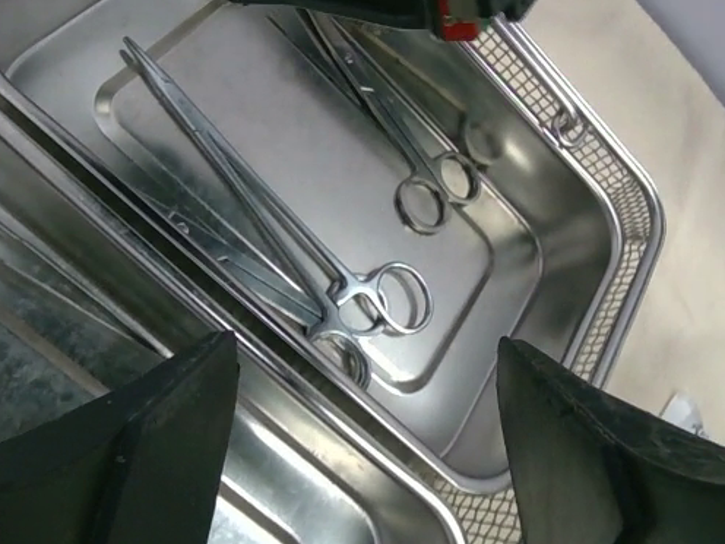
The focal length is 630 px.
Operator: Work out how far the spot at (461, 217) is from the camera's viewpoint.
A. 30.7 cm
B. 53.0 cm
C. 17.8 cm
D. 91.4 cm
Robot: A. 30.7 cm
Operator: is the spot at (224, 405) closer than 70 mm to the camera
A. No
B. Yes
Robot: A. No
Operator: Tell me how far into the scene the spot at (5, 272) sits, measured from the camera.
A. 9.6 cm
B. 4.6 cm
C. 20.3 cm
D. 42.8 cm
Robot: C. 20.3 cm
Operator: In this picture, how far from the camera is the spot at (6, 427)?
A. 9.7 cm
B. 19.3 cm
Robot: B. 19.3 cm
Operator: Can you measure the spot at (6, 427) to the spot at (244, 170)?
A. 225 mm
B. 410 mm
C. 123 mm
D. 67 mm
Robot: C. 123 mm
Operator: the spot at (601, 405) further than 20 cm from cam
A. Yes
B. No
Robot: B. No
